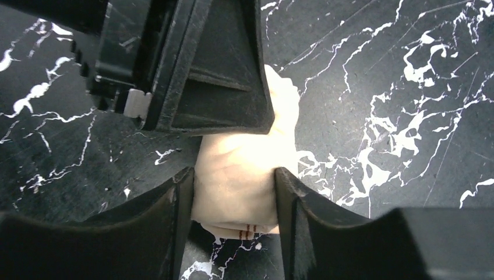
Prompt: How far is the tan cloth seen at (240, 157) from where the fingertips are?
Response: 1.6 cm

